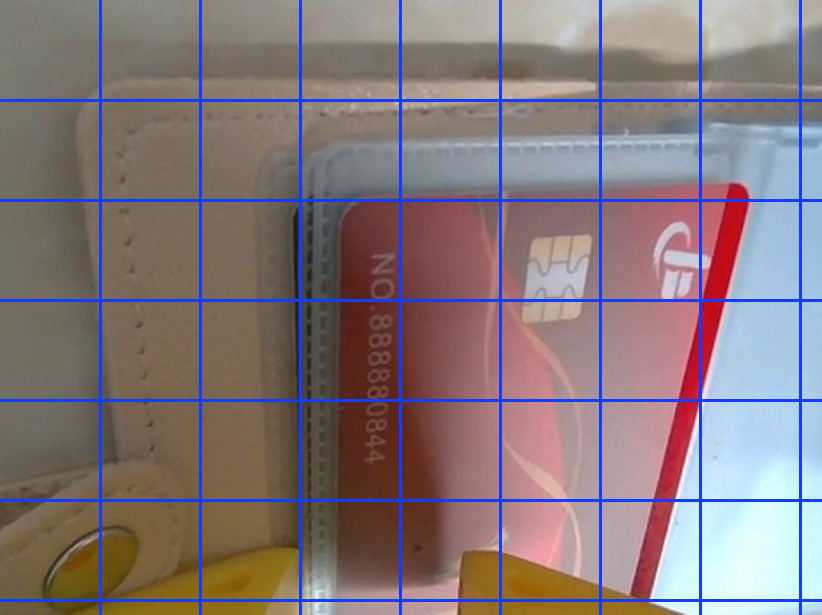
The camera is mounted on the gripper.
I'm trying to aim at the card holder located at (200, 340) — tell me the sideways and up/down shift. Left 2.0 cm, up 3.7 cm.
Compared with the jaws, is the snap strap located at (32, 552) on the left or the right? Left.
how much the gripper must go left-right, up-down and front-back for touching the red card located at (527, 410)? Right 1.9 cm, up 2.2 cm, forward 0.8 cm.
